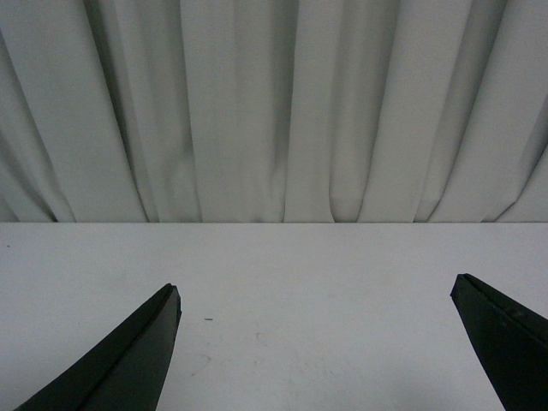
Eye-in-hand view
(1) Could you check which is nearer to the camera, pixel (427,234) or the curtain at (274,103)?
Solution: The curtain at (274,103).
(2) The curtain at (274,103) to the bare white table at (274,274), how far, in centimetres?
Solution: About 24.4 centimetres.
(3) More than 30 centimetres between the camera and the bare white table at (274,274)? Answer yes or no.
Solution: Yes.
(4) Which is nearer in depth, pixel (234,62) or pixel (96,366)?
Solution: Pixel (96,366).
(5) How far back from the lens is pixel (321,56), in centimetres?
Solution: About 42.1 centimetres.
